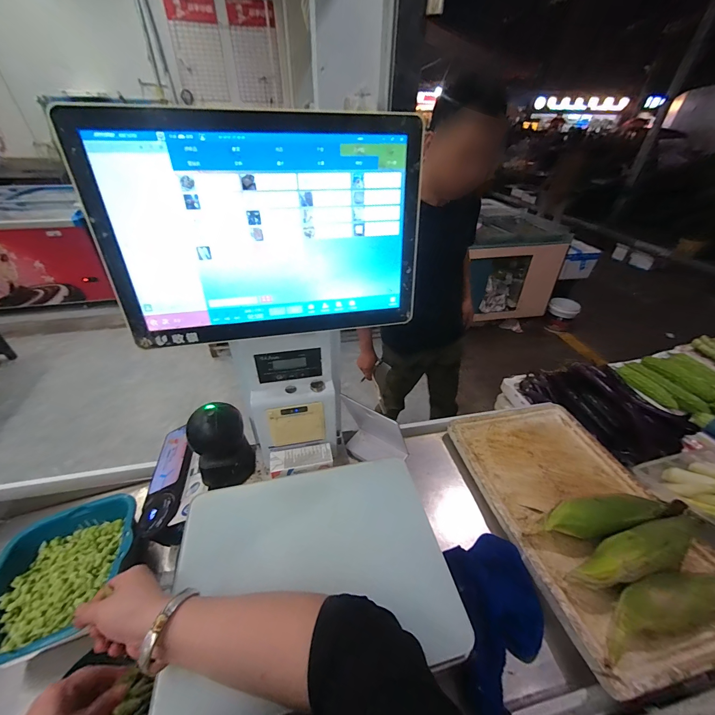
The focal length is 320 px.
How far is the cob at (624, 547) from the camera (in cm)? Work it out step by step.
Edges: (568, 575), (695, 535)
True span ≈ 23.9 cm
Span in the image = √((695 - 568)² + (575 - 535)²) = 133 px
Depth = focal length · true span / span in the image = 320 · 23.9 / 133 = 57.5 cm
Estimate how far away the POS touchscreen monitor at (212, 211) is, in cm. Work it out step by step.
Edges: (56, 143), (421, 143)
True span ≈ 44.8 cm
Span in the image = 421 - 56 = 365 px
Depth = focal length · true span / span in the image = 320 · 44.8 / 365 = 39.3 cm
